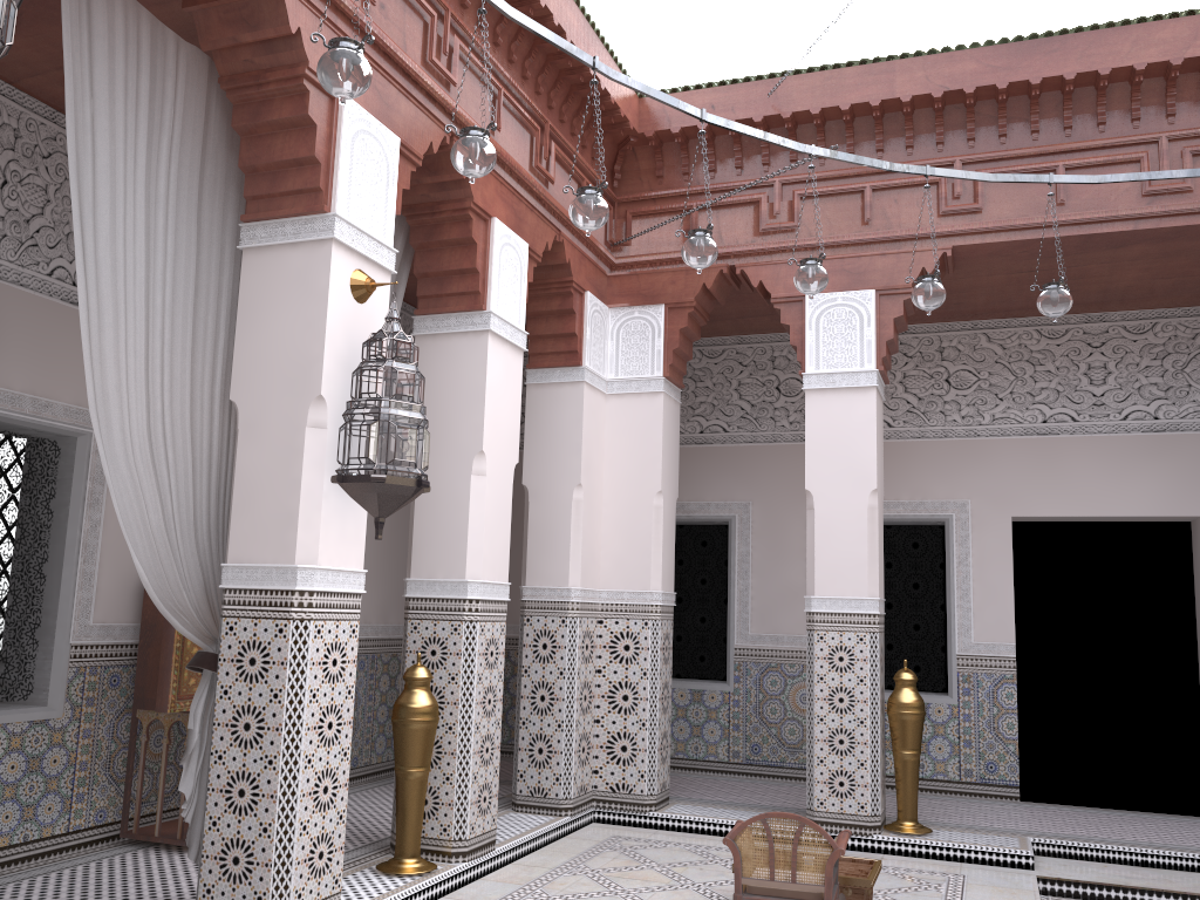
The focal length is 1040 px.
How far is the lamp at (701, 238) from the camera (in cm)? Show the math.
Endpoints: (700, 122), (712, 263)
Real span ≈ 30.7 cm
Apparent span = √((712 − 700)² + (263 − 122)²) = 142 px
Distance from the camera = focal length × real span ÷ apparent span = 1040 × 30.7 ÷ 142 = 224.8 cm
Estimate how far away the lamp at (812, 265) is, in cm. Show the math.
Endpoints: (808, 155), (821, 292)
Real span ≈ 31.6 cm
Apparent span = √((821 − 808)² + (292 − 155)²) = 138 px
Distance from the camera = focal length × real span ÷ apparent span = 1040 × 31.6 ÷ 138 = 238.1 cm
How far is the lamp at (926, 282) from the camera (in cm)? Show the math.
Endpoints: (925, 175), (943, 302)
Real span ≈ 30.8 cm
Apparent span = √((943 − 925)² + (302 − 175)²) = 128 px
Distance from the camera = focal length × real span ÷ apparent span = 1040 × 30.8 ÷ 128 = 250.2 cm
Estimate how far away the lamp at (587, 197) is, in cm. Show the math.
Endpoints: (593, 57), (602, 227)
Real span ≈ 33.6 cm
Apparent span = √((602 − 593)² + (227 − 57)²) = 170 px
Distance from the camera = focal length × real span ÷ apparent span = 1040 × 33.6 ÷ 170 = 205.6 cm
